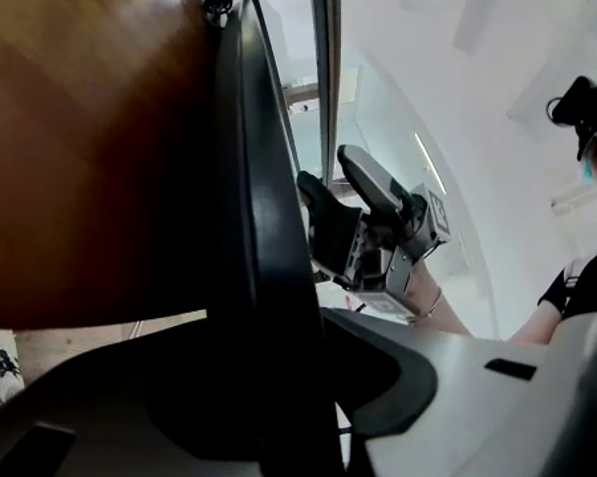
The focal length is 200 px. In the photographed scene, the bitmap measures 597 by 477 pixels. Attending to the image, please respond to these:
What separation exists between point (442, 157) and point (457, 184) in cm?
32.7

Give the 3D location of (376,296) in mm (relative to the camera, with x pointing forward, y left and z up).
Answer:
(200, -79, -60)

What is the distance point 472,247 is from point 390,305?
6.660ft

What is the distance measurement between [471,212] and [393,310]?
2.02m

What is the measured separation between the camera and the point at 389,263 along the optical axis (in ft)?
0.63

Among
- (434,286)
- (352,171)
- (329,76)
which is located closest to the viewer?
(352,171)

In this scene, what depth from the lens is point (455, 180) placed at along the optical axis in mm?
1618

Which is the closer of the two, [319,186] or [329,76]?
[319,186]

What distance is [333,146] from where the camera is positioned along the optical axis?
39.57 inches

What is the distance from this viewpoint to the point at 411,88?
1820 millimetres

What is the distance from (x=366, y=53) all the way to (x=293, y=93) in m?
1.48

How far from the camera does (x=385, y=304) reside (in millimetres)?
206

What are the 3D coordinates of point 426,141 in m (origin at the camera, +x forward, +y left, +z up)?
(1.837, -1.422, 1.026)

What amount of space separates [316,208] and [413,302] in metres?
0.15

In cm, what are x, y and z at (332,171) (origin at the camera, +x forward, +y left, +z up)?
(128.2, -23.0, 44.5)

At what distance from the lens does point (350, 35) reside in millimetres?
2236

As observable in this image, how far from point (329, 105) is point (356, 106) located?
12.723 ft

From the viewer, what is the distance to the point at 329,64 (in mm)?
527

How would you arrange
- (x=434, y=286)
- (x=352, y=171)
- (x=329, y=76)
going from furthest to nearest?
(x=329, y=76) > (x=434, y=286) > (x=352, y=171)

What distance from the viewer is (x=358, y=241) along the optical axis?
233mm

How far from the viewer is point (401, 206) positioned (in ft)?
0.64
